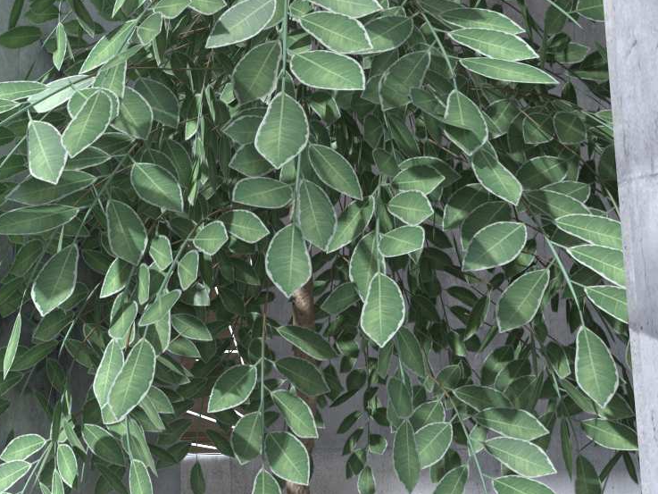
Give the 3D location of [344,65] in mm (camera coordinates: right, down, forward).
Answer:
(11, -131, 587)

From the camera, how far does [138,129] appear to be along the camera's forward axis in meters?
0.76

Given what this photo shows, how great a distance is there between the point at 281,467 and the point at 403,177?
0.87 ft

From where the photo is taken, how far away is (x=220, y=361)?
1.24m

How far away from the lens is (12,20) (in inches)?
35.6

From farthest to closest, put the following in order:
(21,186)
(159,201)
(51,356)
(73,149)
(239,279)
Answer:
(239,279) > (51,356) > (159,201) > (21,186) > (73,149)

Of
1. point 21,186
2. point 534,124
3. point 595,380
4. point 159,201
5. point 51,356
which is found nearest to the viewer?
point 595,380

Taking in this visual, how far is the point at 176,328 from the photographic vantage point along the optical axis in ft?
3.39

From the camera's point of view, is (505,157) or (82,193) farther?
(82,193)

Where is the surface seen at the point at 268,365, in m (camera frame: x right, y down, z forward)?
(-0.06, 0.11, 0.73)

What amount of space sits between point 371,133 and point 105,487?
0.63 m

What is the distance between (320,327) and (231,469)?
133 inches

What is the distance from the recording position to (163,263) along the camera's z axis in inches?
26.8

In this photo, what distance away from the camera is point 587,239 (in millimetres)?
649

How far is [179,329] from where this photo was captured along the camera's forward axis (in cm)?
103

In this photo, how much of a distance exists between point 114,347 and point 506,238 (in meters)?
0.35

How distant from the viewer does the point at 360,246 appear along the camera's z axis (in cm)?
68

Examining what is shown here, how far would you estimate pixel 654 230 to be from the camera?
58 cm

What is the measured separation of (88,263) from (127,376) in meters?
0.50

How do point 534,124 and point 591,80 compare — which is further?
point 591,80

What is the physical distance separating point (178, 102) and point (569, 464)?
20.1 inches

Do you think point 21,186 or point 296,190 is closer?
point 296,190

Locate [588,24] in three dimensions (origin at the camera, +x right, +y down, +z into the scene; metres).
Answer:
(1.35, -1.15, 4.16)
